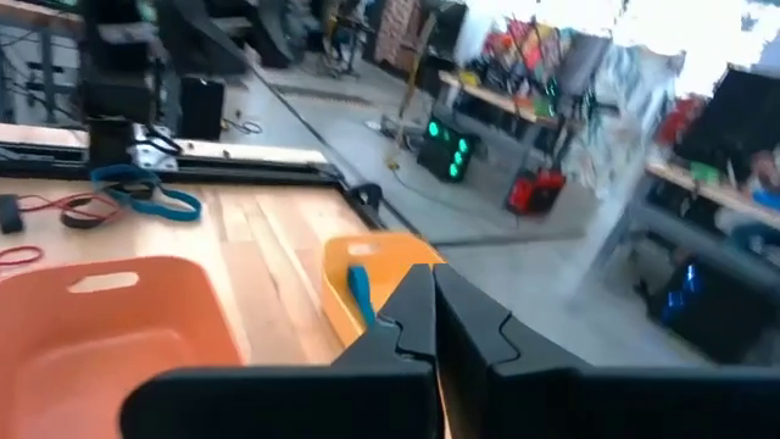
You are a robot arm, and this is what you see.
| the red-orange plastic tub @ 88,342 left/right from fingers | left 26.6 cm |
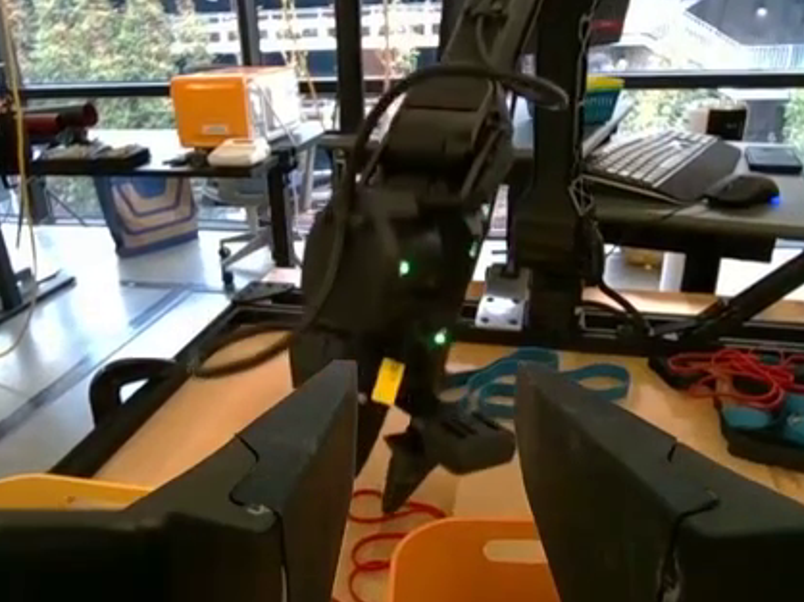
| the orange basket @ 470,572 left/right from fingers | right 3.5 cm |
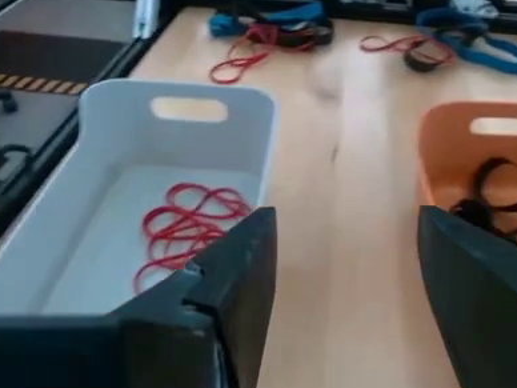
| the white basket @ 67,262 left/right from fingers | left 16.4 cm |
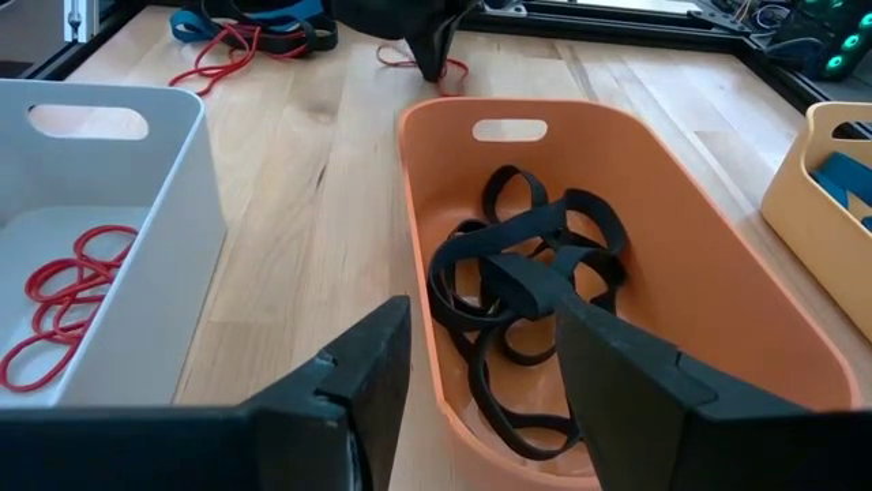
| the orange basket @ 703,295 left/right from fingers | right 11.8 cm |
